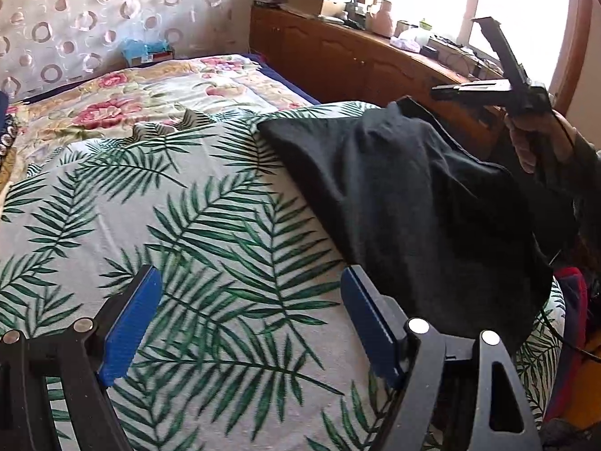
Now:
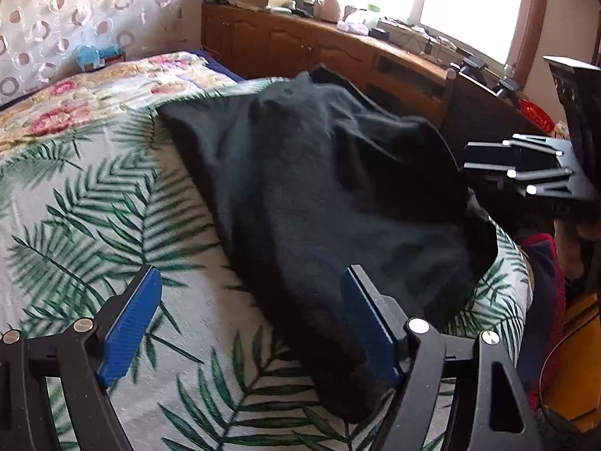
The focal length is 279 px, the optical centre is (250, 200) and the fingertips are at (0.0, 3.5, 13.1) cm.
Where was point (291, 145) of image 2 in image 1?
[407, 185]
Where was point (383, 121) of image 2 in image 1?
[468, 163]
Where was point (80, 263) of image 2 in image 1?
[205, 298]
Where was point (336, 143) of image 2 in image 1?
[435, 184]
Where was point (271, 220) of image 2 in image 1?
[401, 260]
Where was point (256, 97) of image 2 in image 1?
[357, 125]
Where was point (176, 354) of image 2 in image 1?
[320, 389]
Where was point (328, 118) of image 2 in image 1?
[426, 157]
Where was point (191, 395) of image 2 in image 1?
[335, 425]
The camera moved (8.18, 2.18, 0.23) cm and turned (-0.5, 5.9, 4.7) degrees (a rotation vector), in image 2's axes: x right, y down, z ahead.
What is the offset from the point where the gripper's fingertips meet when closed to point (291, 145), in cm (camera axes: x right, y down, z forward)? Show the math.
In image 1: (407, 185)
Lens distortion: too large to triangulate
Estimated depth ≈ 25.4 cm
Right of the camera = (x - centre x) × depth / focal length = (291 - 250) × 25.4 / 279 = 3.7 cm
Down from the camera = (y - centre y) × depth / focal length = (145 - 200) × 25.4 / 279 = -5.0 cm
From the fingertips = (right, down, depth) - fingertips = (3.7, -5.0, 25.4) - (0.0, 3.5, 13.1) = (3.7, -8.5, 12.3) cm
Would the fingertips close on that exact spot? no
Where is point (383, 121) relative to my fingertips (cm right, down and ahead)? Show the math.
In image 1: (468, 163)
Lens distortion: too large to triangulate
Estimated depth ≈ 27.2 cm
Right of the camera ≈ 14.6 cm
Down from the camera ≈ -8.6 cm
From the fingertips = (right, down, depth) - fingertips = (14.6, -8.6, 27.2) - (0.0, 3.5, 13.1) = (14.6, -12.1, 14.1) cm
Would the fingertips close on that exact spot? no
